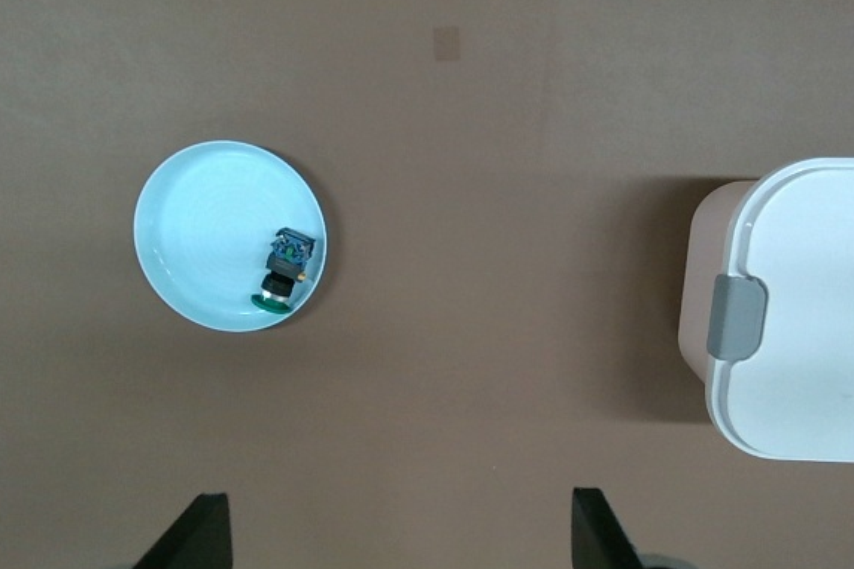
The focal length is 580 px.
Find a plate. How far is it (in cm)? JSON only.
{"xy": [213, 207], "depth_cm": 56.3}
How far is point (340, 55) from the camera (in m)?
0.53
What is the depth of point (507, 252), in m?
0.57
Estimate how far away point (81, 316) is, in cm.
59.0
